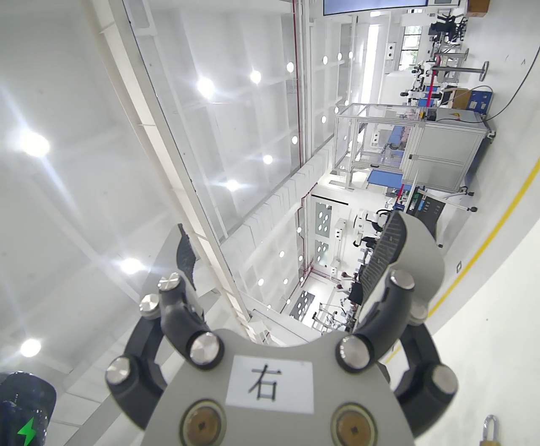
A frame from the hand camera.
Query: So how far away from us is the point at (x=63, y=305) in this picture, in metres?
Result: The point at (x=63, y=305) sits about 2.478m away.
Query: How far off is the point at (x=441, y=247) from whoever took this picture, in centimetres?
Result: 311.9cm or so.
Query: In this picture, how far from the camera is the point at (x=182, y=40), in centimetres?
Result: 313.3cm or so.
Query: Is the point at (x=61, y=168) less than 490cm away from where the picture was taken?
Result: yes
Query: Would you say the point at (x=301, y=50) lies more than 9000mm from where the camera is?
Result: no
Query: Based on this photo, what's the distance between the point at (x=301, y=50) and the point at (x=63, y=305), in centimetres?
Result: It's about 700.5cm.
